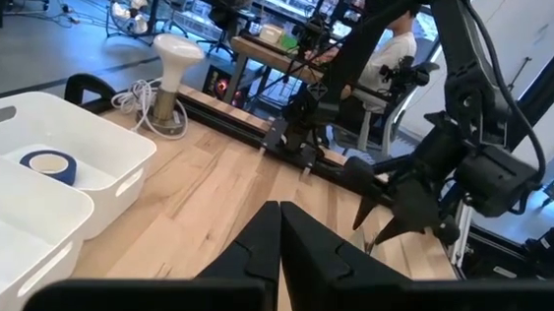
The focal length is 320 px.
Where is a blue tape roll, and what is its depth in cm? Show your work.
Pixel: (53, 163)
Edges: (29, 153), (75, 172)
Span in the image = sqrt((75 - 29)**2 + (172 - 153)**2) = 50 px
Physical span ~ 6.1 cm
Depth = focal length * physical span / span in the image = 320 * 6.1 / 50 = 39.0 cm
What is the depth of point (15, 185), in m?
0.31
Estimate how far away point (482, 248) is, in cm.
68.2
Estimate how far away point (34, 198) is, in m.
0.31
